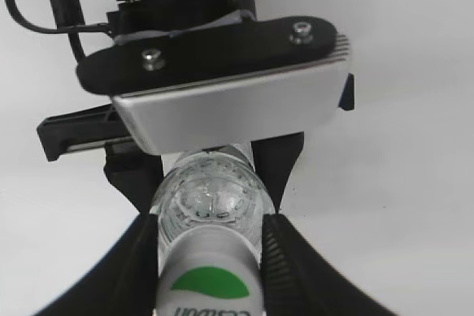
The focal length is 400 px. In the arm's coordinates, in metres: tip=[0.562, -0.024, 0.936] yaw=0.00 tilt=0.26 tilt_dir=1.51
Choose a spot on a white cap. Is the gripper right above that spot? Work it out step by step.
White cap: at (207, 302)
Going straight down, the gripper lands at: (212, 245)
Error right in the image ≈ -0.002 m
Error up in the image ≈ -0.010 m
Image right, in the arm's axes = (cos(yaw), sin(yaw)) = (cos(0.00), sin(0.00)) = (1.000, 0.000)
Image up, in the arm's axes = (-sin(yaw), cos(yaw)) = (0.000, 1.000)
Move = error right · image right + error up · image up = -0.002 · (1.000, 0.000) + (-0.010) · (0.000, 1.000) = (-0.002, -0.010) m
Target = tip + move = (0.562, -0.024) + (-0.002, -0.010) = (0.560, -0.034) m
Distance to move = √((-0.002)² + (-0.010)²) = 0.010 m
Lined up (within 0.02 m)? 0.010 < 0.02, so yes
